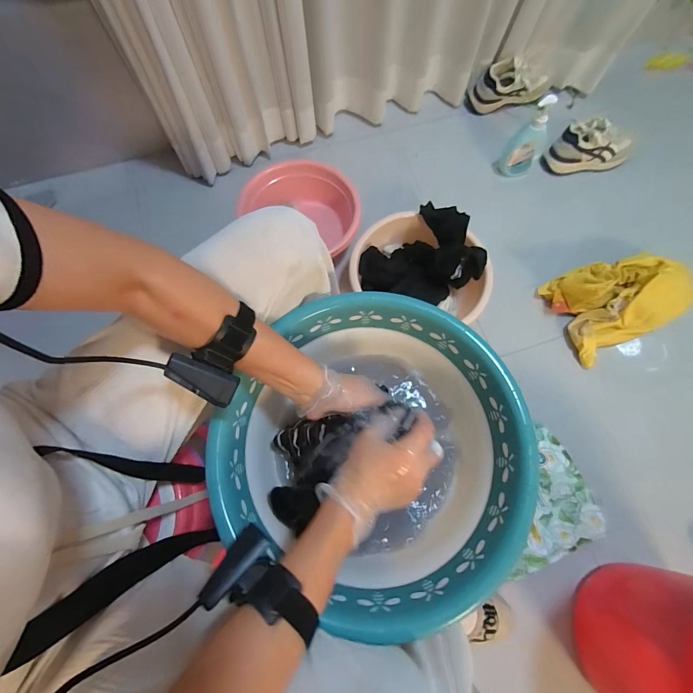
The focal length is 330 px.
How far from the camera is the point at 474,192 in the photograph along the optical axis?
1.086 m

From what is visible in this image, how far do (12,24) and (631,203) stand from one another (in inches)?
86.35

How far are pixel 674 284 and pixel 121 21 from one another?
4.691 feet

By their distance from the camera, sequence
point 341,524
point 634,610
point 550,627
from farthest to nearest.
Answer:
point 550,627 → point 634,610 → point 341,524

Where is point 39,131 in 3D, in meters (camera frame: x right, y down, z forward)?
(-0.897, -0.628, 0.973)

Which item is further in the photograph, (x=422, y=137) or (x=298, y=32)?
(x=422, y=137)

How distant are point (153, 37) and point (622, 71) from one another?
1.586 m

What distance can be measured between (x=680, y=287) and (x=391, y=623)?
0.982 metres

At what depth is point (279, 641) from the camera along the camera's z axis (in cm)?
25.6

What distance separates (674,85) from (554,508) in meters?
1.643

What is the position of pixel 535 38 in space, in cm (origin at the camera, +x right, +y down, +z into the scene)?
(62.5, -101.8, 110.2)

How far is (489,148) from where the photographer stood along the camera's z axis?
3.473 ft

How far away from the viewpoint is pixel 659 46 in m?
1.205

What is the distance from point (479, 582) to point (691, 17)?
2.070 m

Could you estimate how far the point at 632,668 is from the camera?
53.4 centimetres

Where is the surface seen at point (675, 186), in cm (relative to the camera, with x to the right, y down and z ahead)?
(140.5, -68.6, 142.3)

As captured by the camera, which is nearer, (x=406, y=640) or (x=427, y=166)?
(x=406, y=640)

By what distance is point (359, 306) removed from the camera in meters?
0.451

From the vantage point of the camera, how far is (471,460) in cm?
49.6

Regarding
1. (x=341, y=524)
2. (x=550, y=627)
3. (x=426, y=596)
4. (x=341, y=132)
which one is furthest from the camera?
(x=341, y=132)

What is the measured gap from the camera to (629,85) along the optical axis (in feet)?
4.170

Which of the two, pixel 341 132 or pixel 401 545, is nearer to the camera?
pixel 401 545

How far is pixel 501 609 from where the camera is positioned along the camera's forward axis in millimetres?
648
